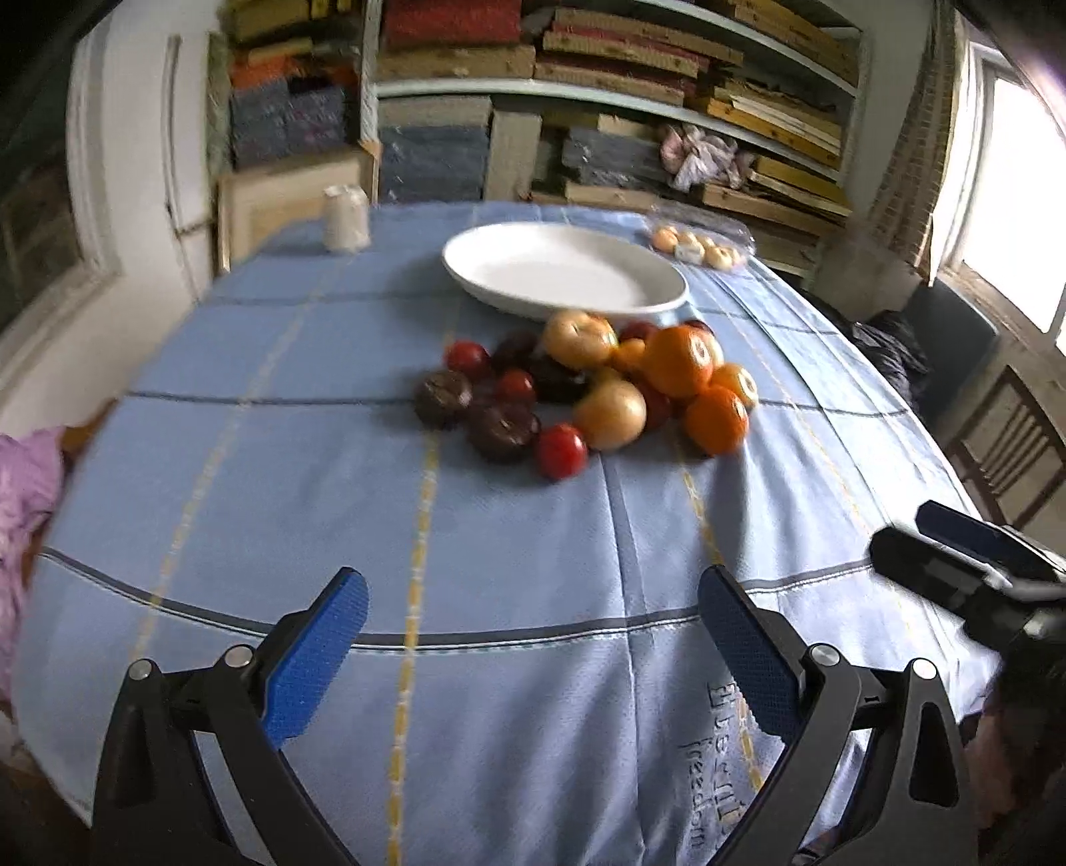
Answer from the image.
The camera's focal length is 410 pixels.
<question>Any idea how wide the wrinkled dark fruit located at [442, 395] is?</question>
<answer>Approximately 3.7 centimetres</answer>
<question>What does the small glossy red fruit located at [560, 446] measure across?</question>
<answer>Approximately 2.8 centimetres</answer>
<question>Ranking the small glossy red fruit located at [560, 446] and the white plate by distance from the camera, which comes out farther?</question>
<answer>The white plate</answer>
